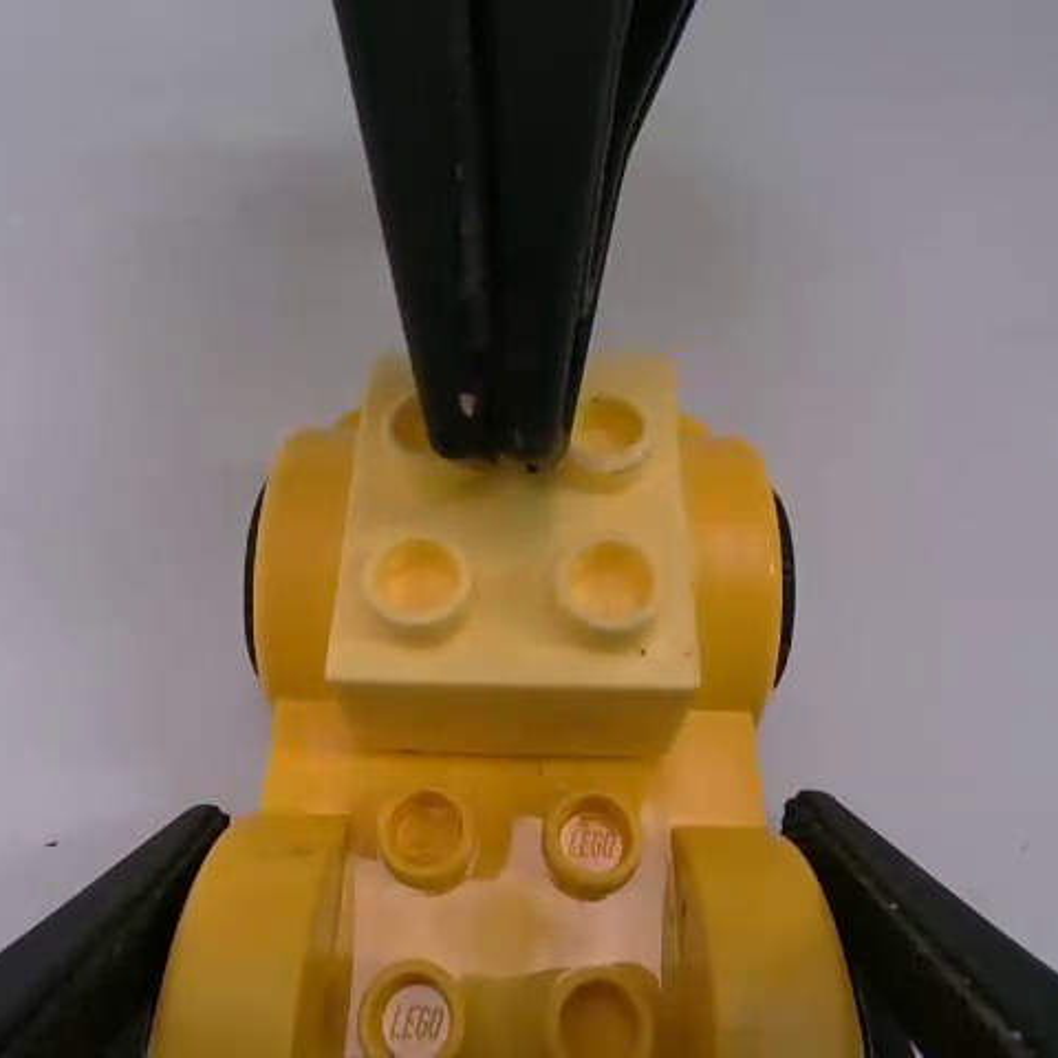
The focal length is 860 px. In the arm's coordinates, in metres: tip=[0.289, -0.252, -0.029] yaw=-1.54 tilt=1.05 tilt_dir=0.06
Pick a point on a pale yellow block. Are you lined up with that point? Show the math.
Pale yellow block: pixel (516, 684)
Going straight down, the gripper lands at: (506, 849)
Offset right in the picture ≈ 0.002 m
Offset up in the picture ≈ 0.006 m
Picture right, in the arm's axes = (cos(yaw), sin(yaw)) = (cos(-1.54), sin(-1.54)) = (0.031, -1.000)
Picture up, in the arm's axes = (-sin(yaw), cos(yaw)) = (1.000, 0.031)
Move = offset right × picture right + offset up × picture up = 0.002 × (0.031, -1.000) + 0.006 × (1.000, 0.031) = (0.006, -0.002) m
Goal = tip + move = (0.289, -0.252) + (0.006, -0.002) = (0.295, -0.254) m
Distance to move = √(0.006² + (-0.002)²) = 0.006 m
Lined up (within 0.02 m)? 0.006 < 0.02, so yes
